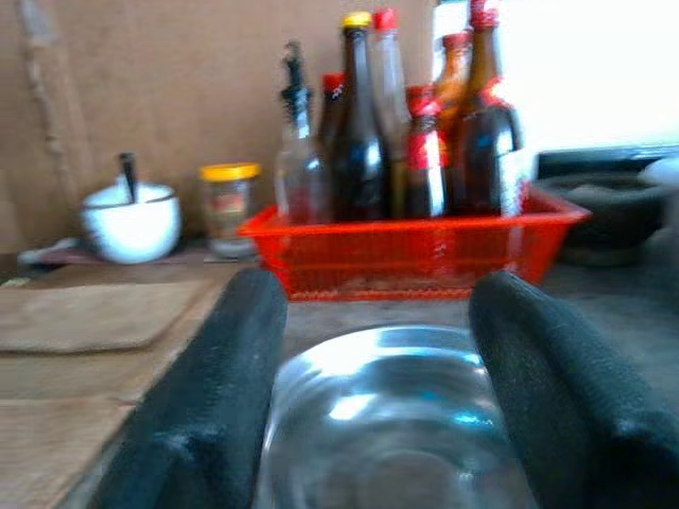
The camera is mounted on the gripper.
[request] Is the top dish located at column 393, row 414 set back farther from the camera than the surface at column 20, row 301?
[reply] nope
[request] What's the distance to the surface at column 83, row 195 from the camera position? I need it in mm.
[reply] 677 mm
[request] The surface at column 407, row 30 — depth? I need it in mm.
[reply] 532 mm
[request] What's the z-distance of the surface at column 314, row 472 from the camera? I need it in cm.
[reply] 21.7 cm
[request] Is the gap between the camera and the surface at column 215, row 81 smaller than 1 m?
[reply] yep
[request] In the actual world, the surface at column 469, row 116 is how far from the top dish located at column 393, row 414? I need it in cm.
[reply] 28.2 cm
